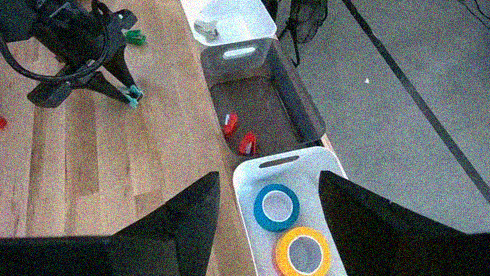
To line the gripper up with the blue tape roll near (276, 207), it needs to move 2.8 cm to the right.
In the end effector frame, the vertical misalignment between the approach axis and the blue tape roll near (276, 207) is 15.4 cm down.
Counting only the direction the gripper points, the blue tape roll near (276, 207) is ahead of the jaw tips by 19.2 cm.
